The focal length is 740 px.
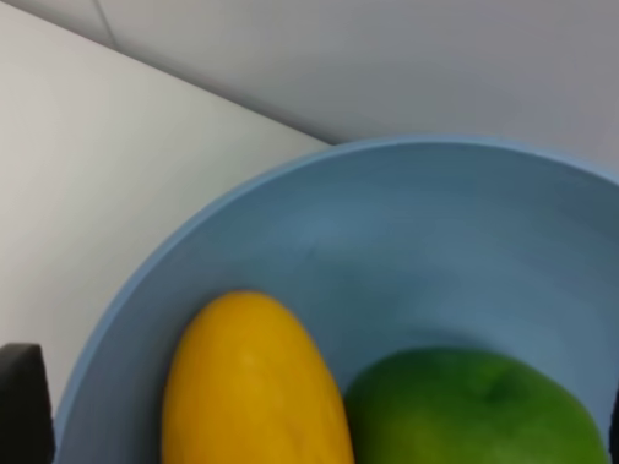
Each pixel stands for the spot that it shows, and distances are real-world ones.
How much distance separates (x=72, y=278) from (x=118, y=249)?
21mm

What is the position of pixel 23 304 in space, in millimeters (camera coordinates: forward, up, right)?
(289, -28, -110)

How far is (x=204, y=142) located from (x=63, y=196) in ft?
0.206

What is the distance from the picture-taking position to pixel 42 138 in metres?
0.326

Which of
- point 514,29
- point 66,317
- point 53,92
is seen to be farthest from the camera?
point 53,92

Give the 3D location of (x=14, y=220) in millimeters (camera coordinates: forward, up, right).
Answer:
(306, 5, -121)

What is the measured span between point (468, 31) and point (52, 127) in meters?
0.199

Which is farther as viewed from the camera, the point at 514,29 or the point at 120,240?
the point at 120,240

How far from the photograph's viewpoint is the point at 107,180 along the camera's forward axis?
314mm

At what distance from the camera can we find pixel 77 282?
0.962ft

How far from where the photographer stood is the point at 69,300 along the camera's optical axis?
290 millimetres

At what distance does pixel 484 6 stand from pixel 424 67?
0.143 ft

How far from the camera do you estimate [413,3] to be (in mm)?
208

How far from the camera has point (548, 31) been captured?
19.5 cm

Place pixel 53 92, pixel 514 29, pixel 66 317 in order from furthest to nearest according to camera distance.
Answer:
1. pixel 53 92
2. pixel 66 317
3. pixel 514 29

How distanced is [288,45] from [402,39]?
0.179 ft

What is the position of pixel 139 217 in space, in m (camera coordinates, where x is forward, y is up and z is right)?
(0.305, 0.006, -0.070)

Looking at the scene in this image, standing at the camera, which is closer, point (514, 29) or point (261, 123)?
point (514, 29)

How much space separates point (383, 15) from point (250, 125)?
4.54 inches

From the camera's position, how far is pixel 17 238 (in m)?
0.302

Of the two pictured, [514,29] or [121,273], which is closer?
[514,29]

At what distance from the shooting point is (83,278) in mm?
294

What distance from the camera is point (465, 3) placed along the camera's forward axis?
0.198 m
